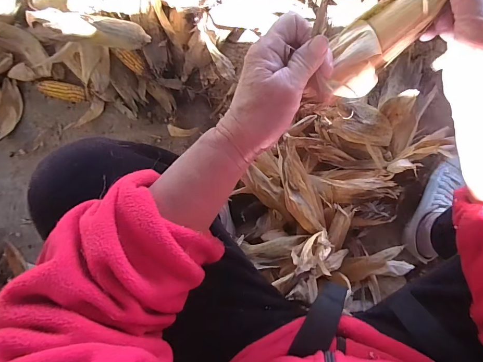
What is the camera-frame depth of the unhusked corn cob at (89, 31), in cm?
70.4
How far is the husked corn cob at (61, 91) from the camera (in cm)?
80.9
